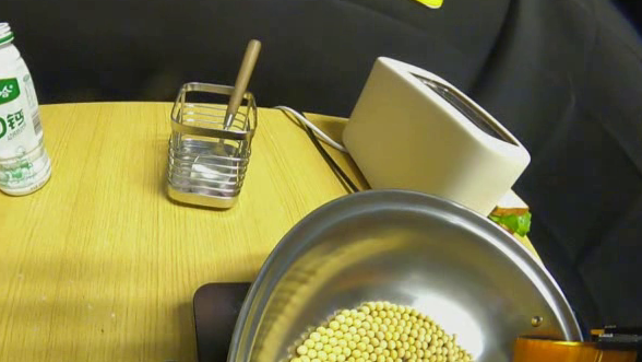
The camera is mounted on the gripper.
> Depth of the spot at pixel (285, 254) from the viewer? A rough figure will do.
About 153 millimetres.
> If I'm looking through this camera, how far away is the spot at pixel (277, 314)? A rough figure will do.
I'd say 163 millimetres.
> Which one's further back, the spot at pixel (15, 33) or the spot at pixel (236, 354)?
That's the spot at pixel (15, 33).
